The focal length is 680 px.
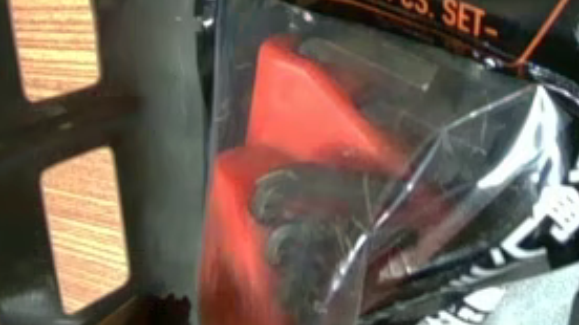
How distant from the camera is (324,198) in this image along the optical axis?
3.53 inches

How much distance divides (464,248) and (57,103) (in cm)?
6.1

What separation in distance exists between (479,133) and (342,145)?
0.061 feet

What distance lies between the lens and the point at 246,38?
0.10 meters

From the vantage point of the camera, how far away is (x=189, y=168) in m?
0.12

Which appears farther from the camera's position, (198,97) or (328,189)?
(198,97)

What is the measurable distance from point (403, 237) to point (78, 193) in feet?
0.17

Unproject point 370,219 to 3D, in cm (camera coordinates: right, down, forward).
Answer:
(1.0, 0.7, 8.6)

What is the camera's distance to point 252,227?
9.3 cm

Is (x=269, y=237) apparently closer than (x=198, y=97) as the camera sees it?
Yes

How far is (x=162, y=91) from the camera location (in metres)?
0.11

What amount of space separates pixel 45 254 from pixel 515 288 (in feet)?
0.23

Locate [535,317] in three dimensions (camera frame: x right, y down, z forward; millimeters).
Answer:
(37, 23, 102)

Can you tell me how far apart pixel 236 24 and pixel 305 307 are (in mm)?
42

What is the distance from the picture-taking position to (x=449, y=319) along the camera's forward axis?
9.9 centimetres

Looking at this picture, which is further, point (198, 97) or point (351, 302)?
point (198, 97)

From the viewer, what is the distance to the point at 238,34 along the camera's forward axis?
0.333 ft

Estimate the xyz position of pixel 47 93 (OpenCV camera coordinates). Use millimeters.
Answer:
(-34, -10, 100)

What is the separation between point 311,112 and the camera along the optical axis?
0.305ft

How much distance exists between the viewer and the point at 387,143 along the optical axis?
8.7 centimetres
